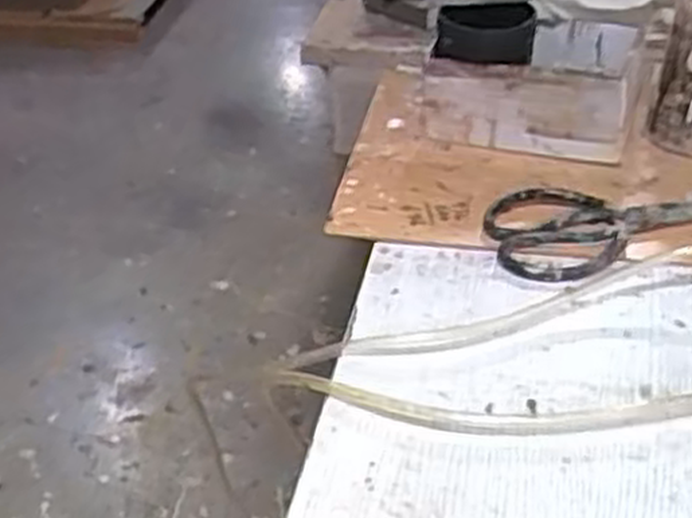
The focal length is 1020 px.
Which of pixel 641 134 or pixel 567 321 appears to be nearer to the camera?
pixel 567 321

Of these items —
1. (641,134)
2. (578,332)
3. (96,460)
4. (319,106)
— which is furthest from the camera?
(319,106)

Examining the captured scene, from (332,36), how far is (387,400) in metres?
0.537

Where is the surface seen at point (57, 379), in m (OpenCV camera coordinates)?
(-0.571, 0.238, 1.986)

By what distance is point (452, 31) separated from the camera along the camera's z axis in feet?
2.734

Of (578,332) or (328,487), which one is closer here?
(328,487)

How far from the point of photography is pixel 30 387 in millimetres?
1935

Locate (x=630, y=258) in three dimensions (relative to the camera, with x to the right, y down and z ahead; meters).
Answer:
(0.206, 0.000, 0.743)

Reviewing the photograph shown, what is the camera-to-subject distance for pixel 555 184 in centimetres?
82.7

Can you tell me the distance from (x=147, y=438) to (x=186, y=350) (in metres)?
0.229

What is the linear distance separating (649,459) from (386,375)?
0.172m

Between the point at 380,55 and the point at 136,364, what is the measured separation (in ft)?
3.801

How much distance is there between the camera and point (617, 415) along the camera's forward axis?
2.031 feet

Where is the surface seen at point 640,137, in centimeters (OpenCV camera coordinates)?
(25.3, -10.4, 88.9)

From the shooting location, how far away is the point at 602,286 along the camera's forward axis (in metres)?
0.716

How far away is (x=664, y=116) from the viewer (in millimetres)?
860

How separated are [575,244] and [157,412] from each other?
131.1cm

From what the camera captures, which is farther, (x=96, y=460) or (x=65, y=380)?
(x=65, y=380)

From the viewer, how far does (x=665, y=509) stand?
0.568m

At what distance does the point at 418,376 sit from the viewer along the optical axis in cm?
66.5

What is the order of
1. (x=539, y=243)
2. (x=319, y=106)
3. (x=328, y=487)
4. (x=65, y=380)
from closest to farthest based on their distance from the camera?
(x=328, y=487) < (x=539, y=243) < (x=65, y=380) < (x=319, y=106)

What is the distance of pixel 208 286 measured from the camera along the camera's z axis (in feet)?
7.160

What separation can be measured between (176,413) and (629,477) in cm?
141.6
